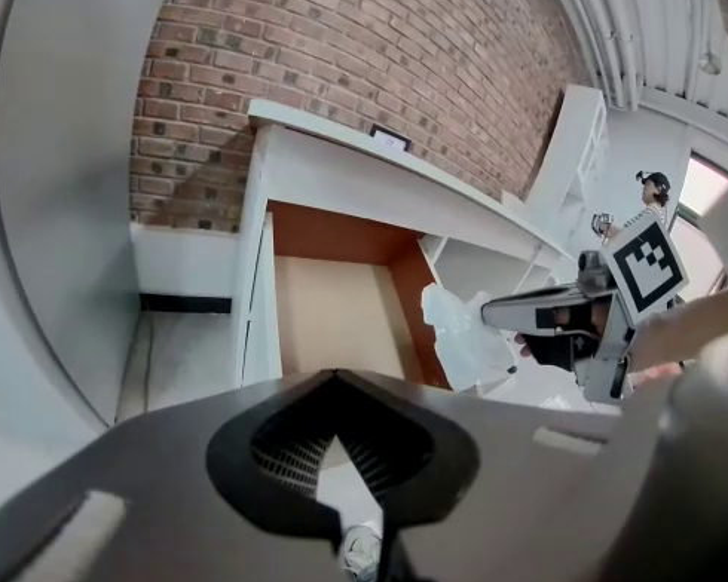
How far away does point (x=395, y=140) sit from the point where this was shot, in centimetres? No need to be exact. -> Roughly 67 centimetres from the viewpoint.
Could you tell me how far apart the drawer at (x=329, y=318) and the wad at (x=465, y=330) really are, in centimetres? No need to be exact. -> About 21 centimetres, straight-line.
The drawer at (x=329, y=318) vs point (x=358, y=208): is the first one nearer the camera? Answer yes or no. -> no
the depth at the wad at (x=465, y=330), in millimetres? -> The wad at (x=465, y=330) sits about 211 millimetres away.
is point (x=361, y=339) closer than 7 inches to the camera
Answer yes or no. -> no
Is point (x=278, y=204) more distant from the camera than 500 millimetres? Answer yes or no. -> no
